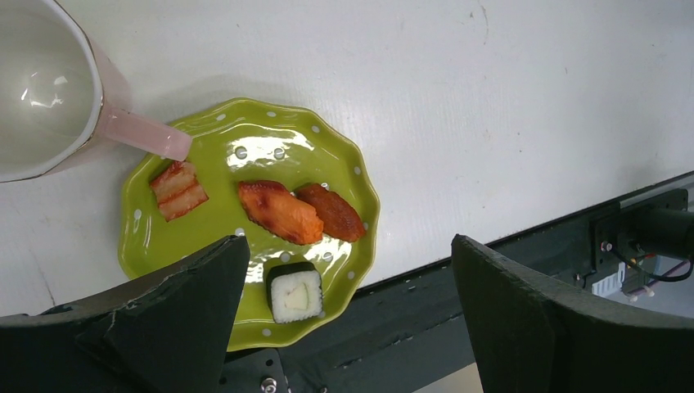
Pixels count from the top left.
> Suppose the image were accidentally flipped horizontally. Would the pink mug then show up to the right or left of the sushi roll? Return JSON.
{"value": "right"}
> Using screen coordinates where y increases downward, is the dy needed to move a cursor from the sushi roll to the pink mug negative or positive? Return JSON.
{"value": "negative"}
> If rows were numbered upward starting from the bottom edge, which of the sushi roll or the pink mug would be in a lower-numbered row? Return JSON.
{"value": "the sushi roll"}
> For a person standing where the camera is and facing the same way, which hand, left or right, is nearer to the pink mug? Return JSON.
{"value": "left"}
